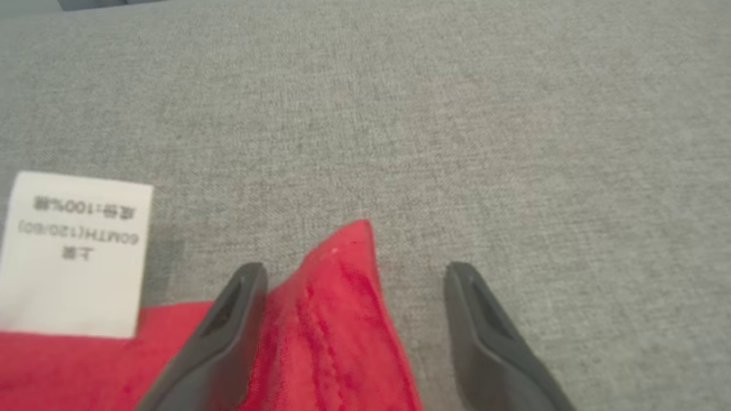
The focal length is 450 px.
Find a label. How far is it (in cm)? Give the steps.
Position in the image: (69, 280)
Endpoints: (61, 334), (78, 177)
Span in pixels = √((78 − 61)² + (334 − 177)²) = 158 px
Physical span ≈ 3.2 cm
Distance = focal length × physical span ÷ span in pixels = 450 × 3.2 ÷ 158 = 9.1 cm
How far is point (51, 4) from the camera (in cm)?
46.0
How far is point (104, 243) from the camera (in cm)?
9.2
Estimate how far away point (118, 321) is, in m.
0.09
